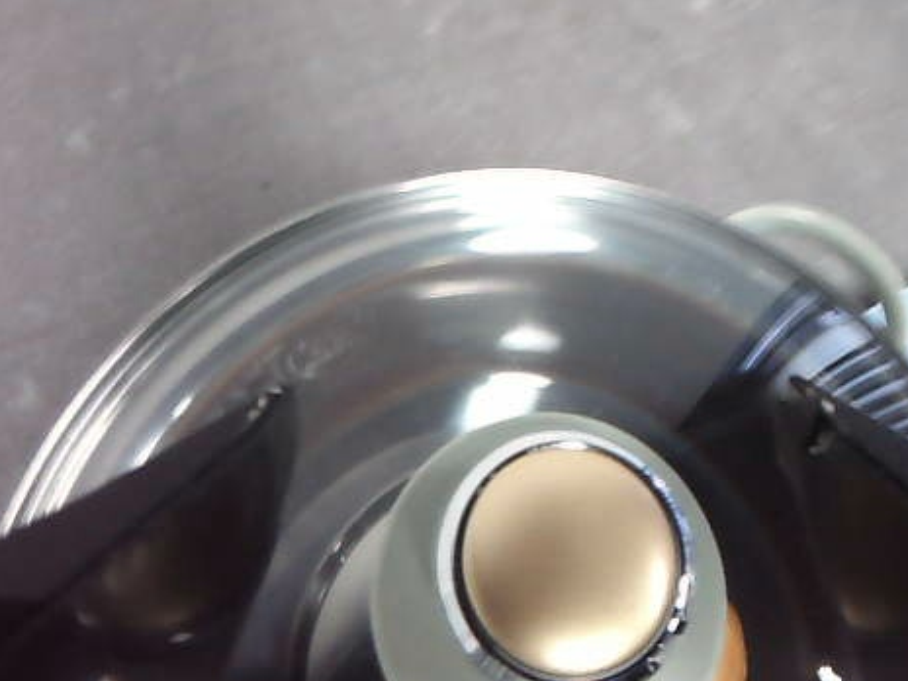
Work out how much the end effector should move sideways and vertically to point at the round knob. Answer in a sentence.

The horizontal and vertical correction to target the round knob is 0.2 in to the right and 1.5 in down.

